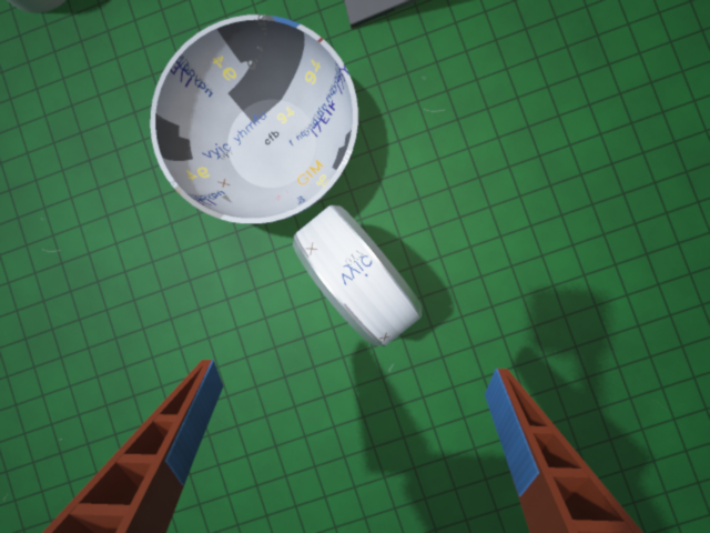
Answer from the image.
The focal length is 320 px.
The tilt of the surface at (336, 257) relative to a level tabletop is 17 deg.
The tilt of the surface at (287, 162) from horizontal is 0 deg.
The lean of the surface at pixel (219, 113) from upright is 51 deg.
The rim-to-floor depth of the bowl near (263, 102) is 3.9 cm.
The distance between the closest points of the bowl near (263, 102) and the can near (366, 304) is 0.9 cm.
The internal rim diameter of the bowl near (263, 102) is 12.5 cm.
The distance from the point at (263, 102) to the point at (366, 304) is 18.1 cm.
